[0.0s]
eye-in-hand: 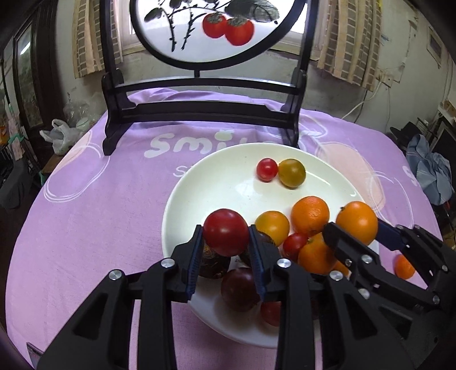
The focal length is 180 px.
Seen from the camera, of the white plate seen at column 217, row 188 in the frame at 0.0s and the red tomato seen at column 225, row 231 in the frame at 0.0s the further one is the white plate.
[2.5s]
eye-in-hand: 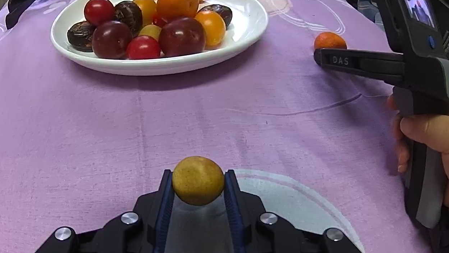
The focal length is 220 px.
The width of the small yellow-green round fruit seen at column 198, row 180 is 3 centimeters.
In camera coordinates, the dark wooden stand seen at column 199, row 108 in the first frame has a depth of 29 centimeters.
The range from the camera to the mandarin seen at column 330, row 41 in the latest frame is 22 centimeters.
